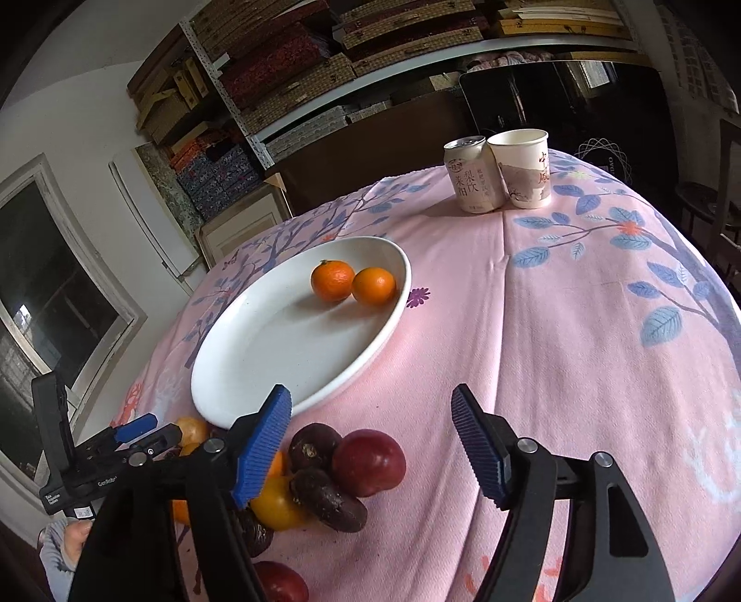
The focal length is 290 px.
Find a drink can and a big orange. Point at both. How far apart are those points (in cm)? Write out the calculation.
Drink can: at (472, 166), depth ~ 28.0 cm
Big orange: at (333, 277), depth ~ 27.5 cm
Difference across the image ~ 20.2 cm
Depth difference = 28.0 - 27.5 = 0.5 cm
Total distance = sqrt(difference across the image**2 + depth difference**2) = sqrt(20.2**2 + 0.5**2) = 20.2 cm
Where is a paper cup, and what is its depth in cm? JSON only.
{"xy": [521, 151], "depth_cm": 23.0}
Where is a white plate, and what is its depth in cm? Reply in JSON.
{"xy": [276, 333], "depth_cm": 30.8}
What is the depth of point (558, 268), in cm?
19.9
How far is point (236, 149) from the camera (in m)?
1.144
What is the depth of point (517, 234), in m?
0.256
